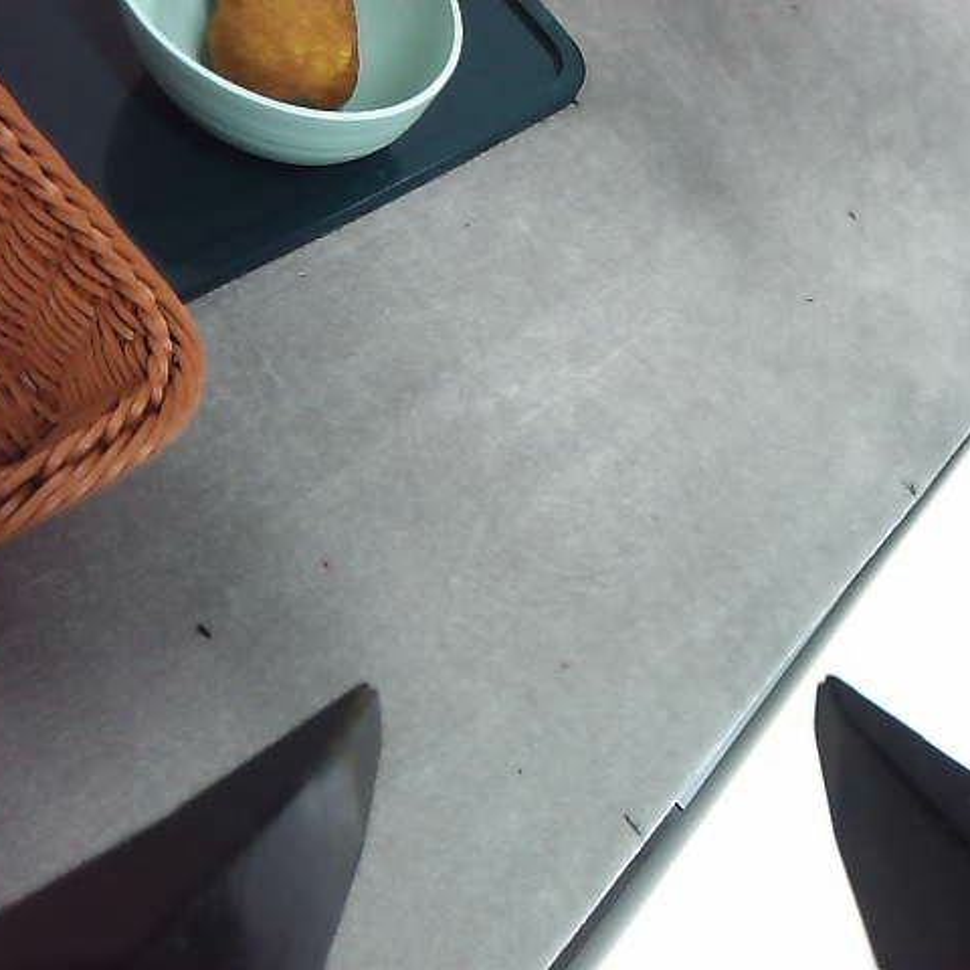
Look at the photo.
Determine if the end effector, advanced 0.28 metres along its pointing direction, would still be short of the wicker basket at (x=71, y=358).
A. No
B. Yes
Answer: A.
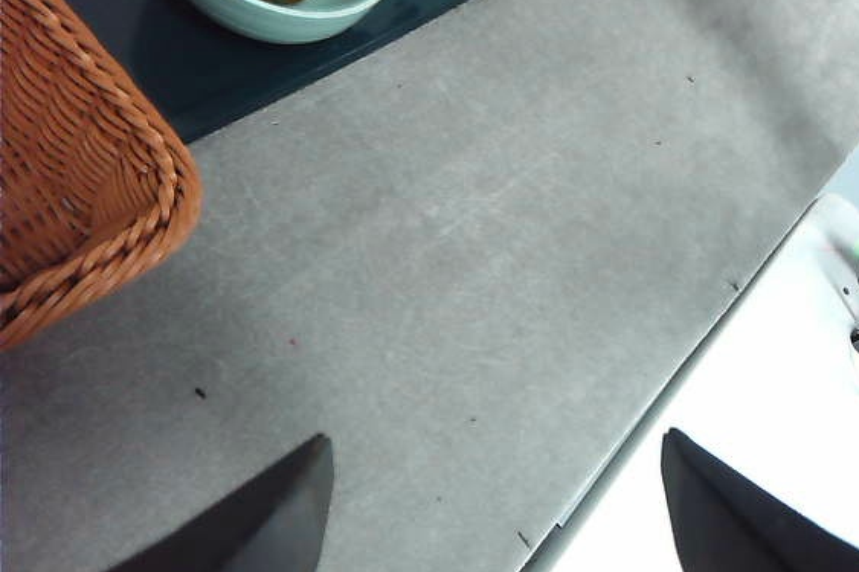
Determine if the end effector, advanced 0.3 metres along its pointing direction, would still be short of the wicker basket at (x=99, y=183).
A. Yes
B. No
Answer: B.
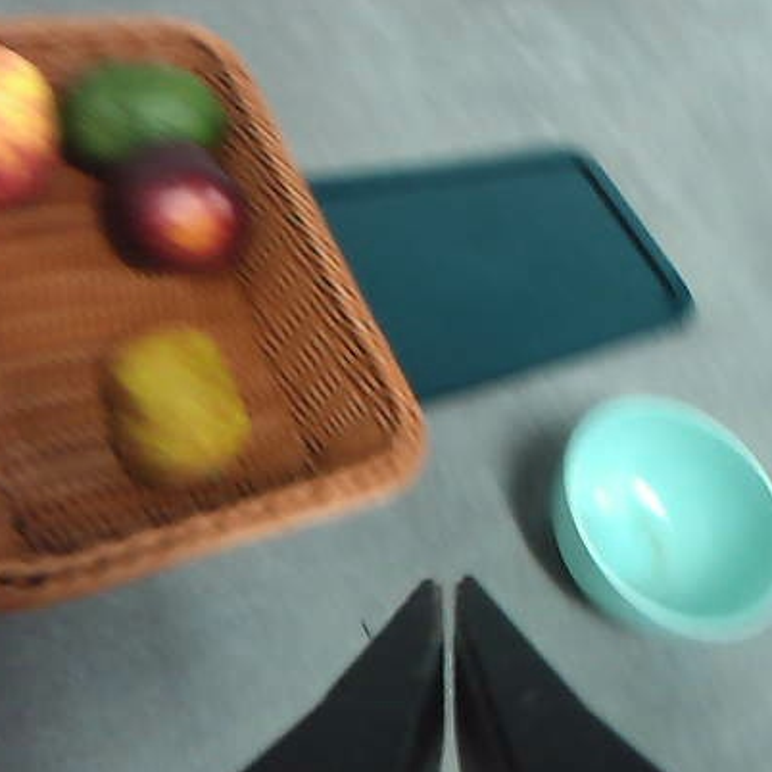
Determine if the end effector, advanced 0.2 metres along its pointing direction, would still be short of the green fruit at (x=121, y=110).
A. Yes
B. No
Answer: A.
